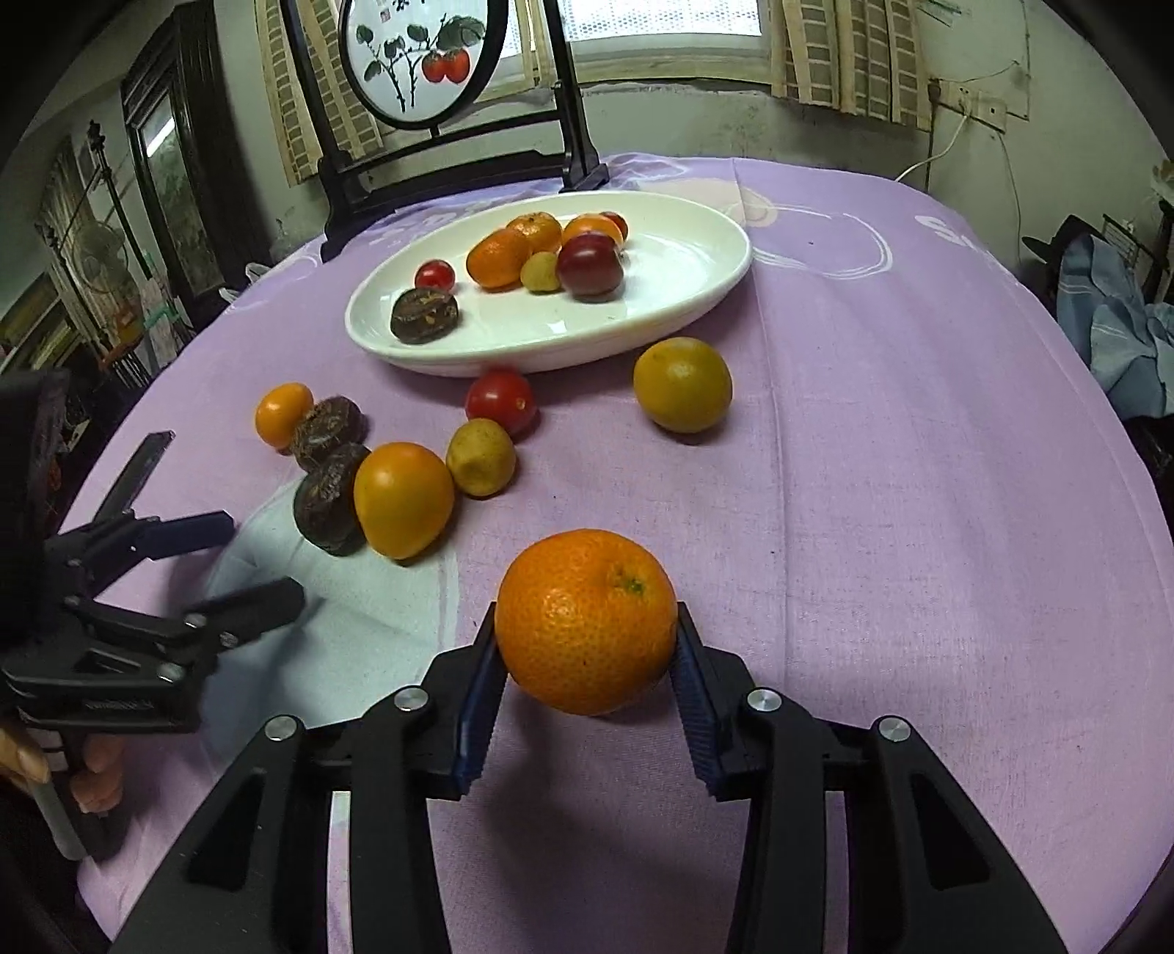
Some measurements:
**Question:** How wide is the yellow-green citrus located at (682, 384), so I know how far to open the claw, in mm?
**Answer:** 36

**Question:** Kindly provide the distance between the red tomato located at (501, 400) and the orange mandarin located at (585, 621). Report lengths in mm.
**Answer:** 112

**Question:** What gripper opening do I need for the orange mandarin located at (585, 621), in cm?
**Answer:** 4.2

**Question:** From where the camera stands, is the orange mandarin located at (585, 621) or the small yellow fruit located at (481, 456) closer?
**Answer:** orange mandarin

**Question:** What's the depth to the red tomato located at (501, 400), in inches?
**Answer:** 6.9

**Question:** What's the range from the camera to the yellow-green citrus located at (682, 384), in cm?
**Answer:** 15.8

